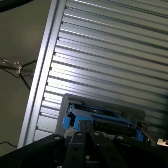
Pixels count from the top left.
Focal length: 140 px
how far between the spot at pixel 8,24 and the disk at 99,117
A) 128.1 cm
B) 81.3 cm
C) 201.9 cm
A) 128.1 cm
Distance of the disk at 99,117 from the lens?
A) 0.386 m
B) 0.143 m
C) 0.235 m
C) 0.235 m
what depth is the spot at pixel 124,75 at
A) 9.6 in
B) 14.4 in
B) 14.4 in
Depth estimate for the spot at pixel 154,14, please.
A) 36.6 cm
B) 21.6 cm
A) 36.6 cm
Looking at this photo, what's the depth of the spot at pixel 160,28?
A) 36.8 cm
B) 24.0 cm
A) 36.8 cm
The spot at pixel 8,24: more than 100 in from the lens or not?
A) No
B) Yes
A) No
